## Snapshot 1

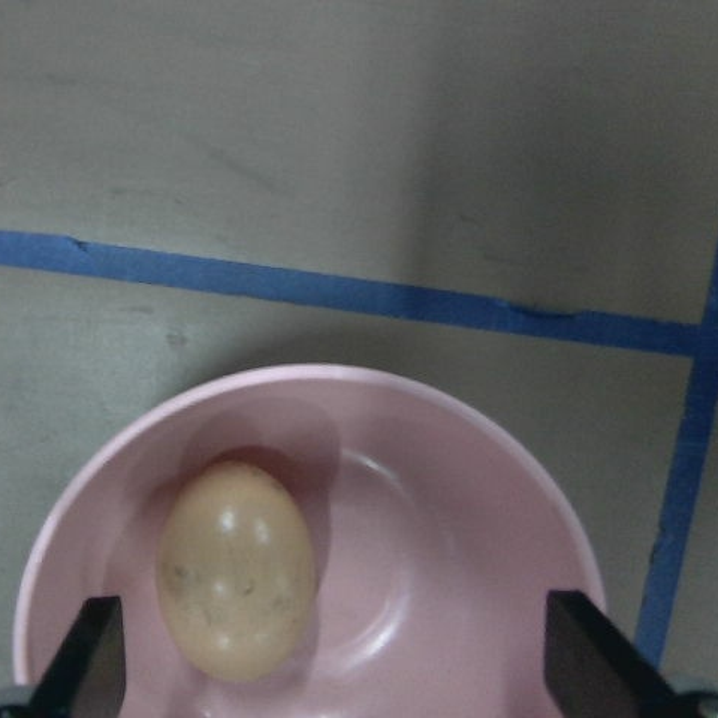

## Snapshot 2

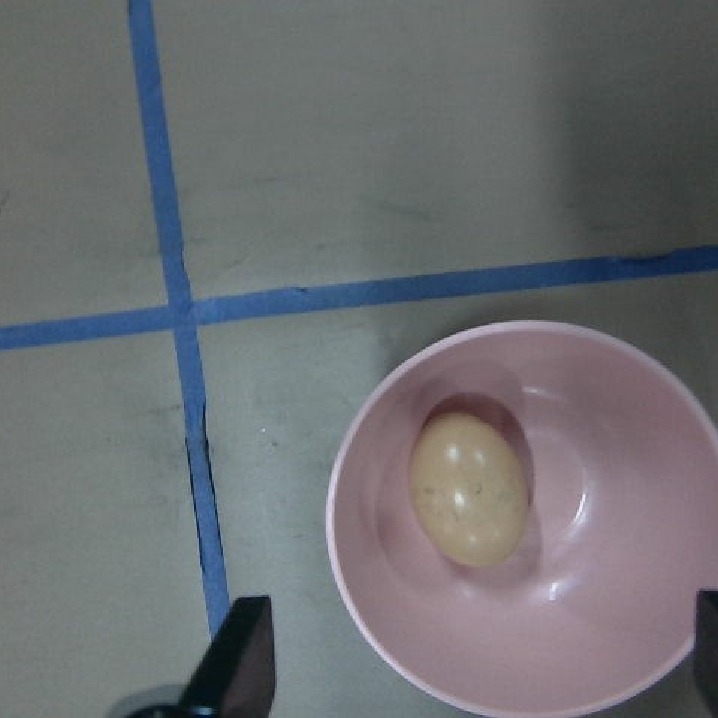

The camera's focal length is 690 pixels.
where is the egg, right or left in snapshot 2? Right
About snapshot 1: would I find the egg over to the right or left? Left
